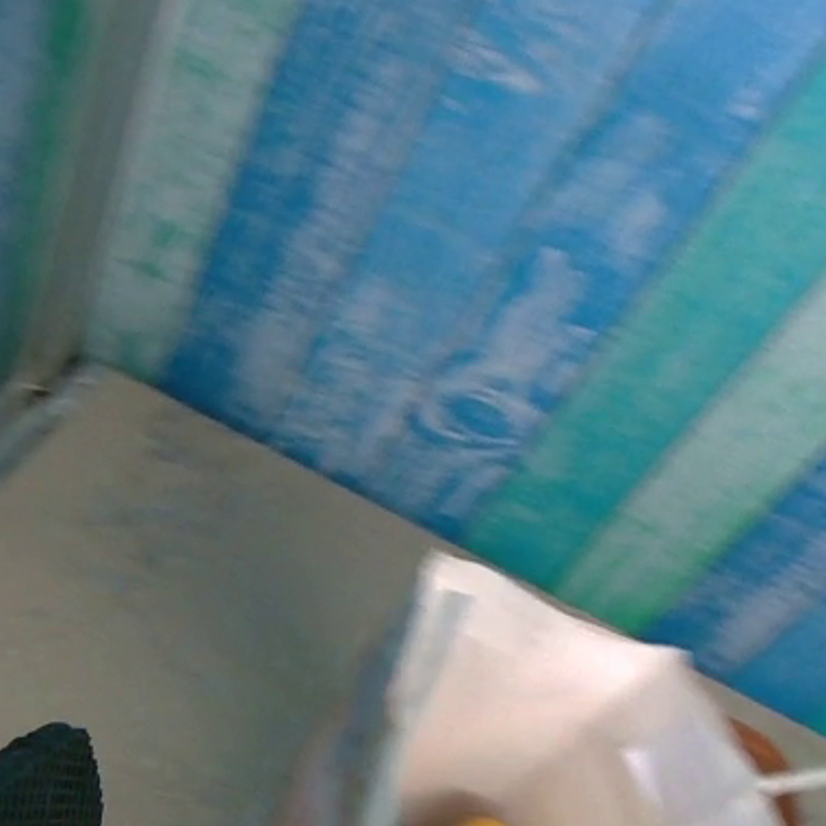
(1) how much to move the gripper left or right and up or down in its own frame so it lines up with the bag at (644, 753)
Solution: 6.9 centimeters right; 19.1 centimeters down
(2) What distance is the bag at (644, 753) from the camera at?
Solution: about 35.1 centimeters
